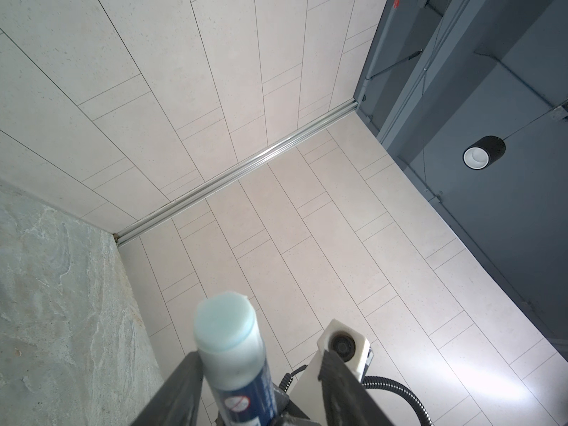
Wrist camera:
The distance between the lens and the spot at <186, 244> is 75.8 cm.
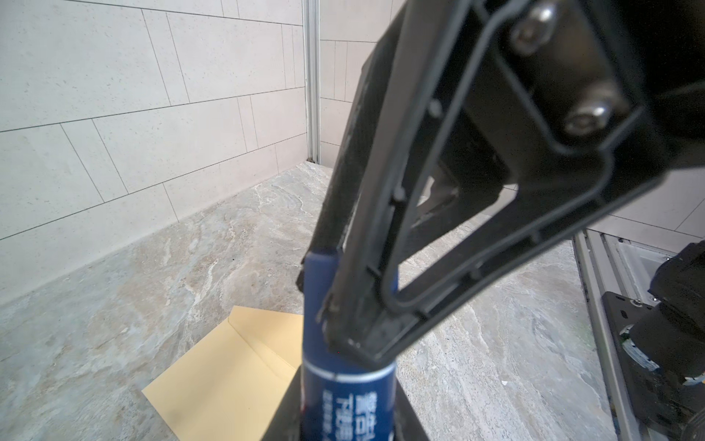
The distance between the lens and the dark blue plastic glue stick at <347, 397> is 5.8 cm.
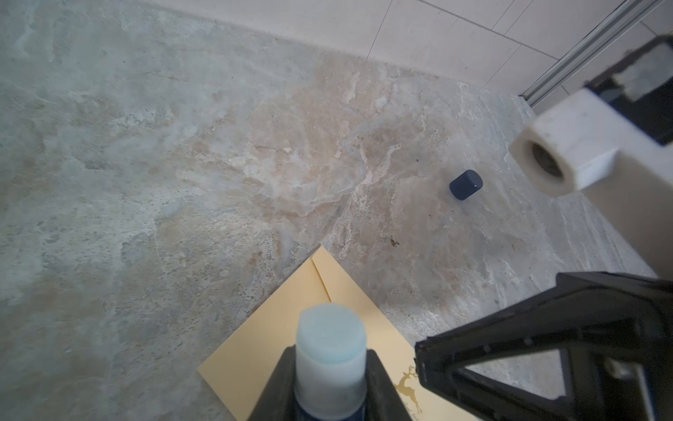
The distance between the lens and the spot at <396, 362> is 17.4 cm.
